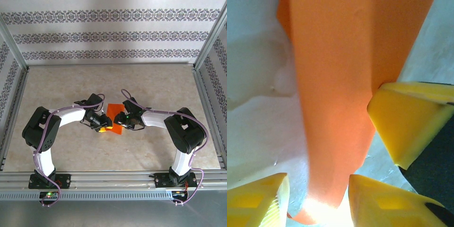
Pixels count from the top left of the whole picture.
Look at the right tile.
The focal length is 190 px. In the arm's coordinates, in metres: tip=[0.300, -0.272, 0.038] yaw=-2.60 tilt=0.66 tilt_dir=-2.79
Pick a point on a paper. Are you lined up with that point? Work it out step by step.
Paper: pixel (335, 94)
Spot straight below the gripper: (295, 156)
Gap right in the image ~ 0.026 m
Gap up in the image ~ 0.033 m
Image right, in the arm's axes = (cos(yaw), sin(yaw)) = (cos(-2.60), sin(-2.60)) = (-0.857, -0.516)
Image up, in the arm's axes = (-sin(yaw), cos(yaw)) = (0.516, -0.857)
Move = gap right * image right + gap up * image up = 0.026 * (-0.857, -0.516) + 0.033 * (0.516, -0.857) = (-0.005, -0.042) m
Target = tip + move = (0.300, -0.272) + (-0.005, -0.042) = (0.295, -0.314) m
Length of the move = sqrt((-0.005)**2 + (-0.042)**2) = 0.042 m
Lined up (within 0.02 m)? 0.042 >= 0.02, so no
